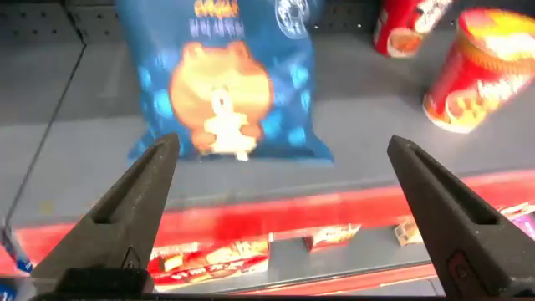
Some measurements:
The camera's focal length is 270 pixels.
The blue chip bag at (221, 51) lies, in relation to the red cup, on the left side of it in the image.
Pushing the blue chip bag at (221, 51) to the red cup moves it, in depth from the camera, farther
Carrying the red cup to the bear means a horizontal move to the left in the frame.
